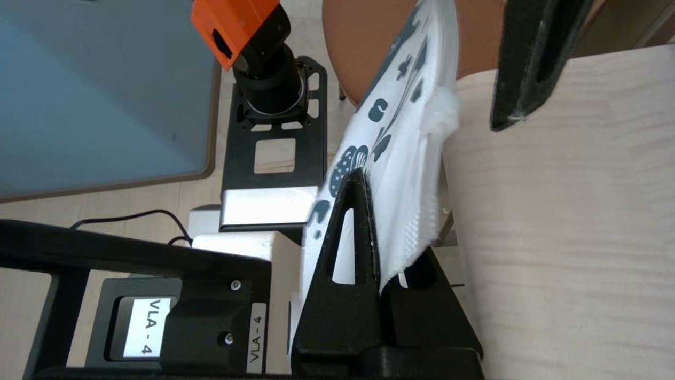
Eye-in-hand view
front-most of the point at (52, 81), the point at (31, 260) - the point at (31, 260)
camera depth of the point at (333, 102) - 1312 mm
nearer the camera, the point at (543, 265) or the point at (319, 148) - the point at (543, 265)
the point at (319, 148) to the point at (333, 102) dist - 857 mm
the point at (185, 331) distance from lens - 197 mm
estimated depth of the point at (146, 286) - 428 mm
straight-line distance the point at (543, 265) to the point at (146, 286) - 436 mm
